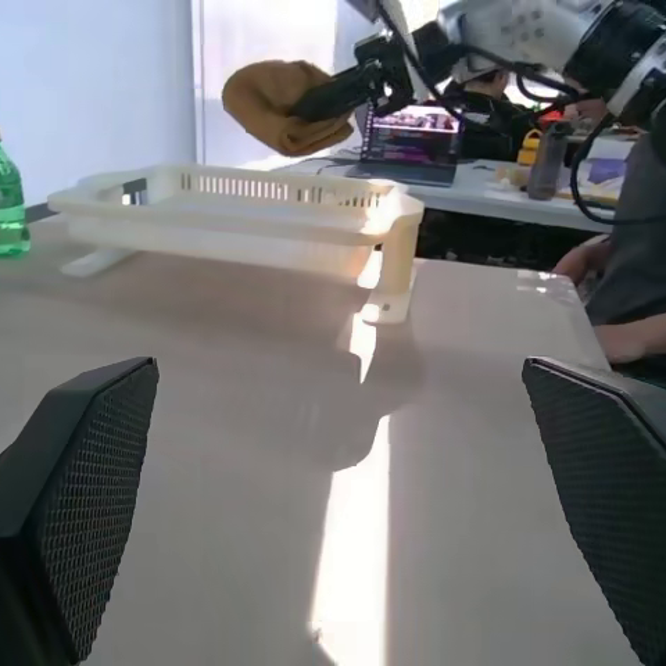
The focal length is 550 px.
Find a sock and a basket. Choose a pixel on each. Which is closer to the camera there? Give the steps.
Sock: at (287, 104), depth ≈ 46.9 cm
Basket: at (250, 193), depth ≈ 72.5 cm
Comparison: 46.9 < 72.5
Closer: sock
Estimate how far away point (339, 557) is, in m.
0.272
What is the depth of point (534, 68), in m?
0.394
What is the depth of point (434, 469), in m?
0.335
